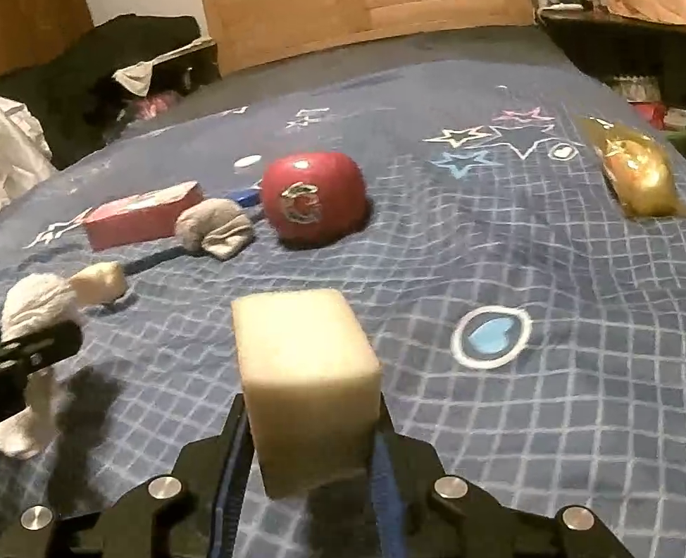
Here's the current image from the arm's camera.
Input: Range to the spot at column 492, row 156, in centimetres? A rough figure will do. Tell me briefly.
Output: I'd estimate 41cm.
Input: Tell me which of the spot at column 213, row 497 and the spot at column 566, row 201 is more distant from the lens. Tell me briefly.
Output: The spot at column 566, row 201, I'd say.
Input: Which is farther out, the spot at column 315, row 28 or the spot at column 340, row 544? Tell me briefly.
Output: Farther: the spot at column 315, row 28
